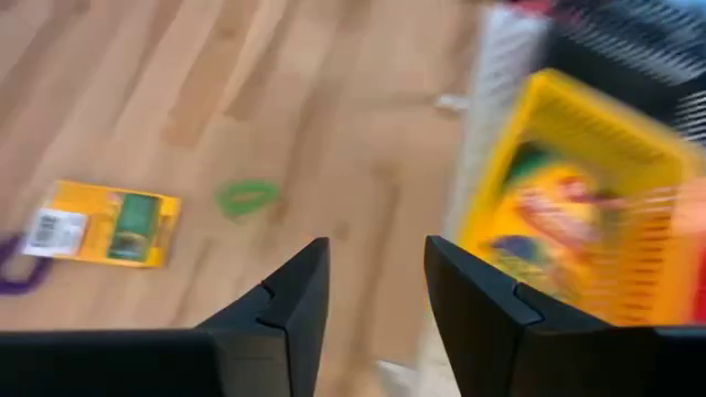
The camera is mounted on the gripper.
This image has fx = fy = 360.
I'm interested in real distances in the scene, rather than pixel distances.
the point at (554, 99)–the point at (554, 44) distance:
4.3 inches
the point at (132, 186) camera range:
13.8 inches
line length the point at (132, 186) to the point at (457, 153):
13.5 inches
farther of the point at (180, 283) and the point at (457, 153):
the point at (457, 153)
camera-to-point at (554, 44) distance:
11.1 inches
the point at (174, 33) depth estimate:
16.0 inches
